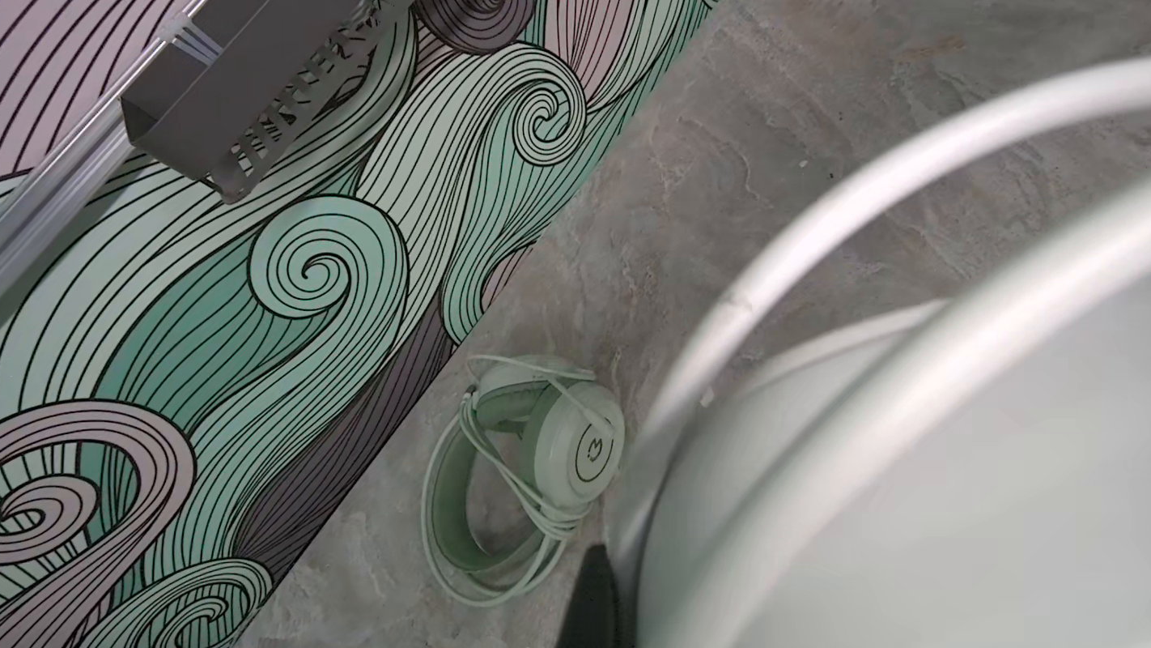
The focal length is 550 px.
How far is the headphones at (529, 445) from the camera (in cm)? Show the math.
True size ≈ 24.1 cm
Endpoints: (472, 605), (561, 359)
Size in pixels = √((561 − 472)² + (605 − 359)²) = 262 px
Depth = focal length × true size ÷ size in pixels = 550 × 24.1 ÷ 262 = 50.6 cm
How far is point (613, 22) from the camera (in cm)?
68.5
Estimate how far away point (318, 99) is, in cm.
36.4
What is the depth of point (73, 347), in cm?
46.1
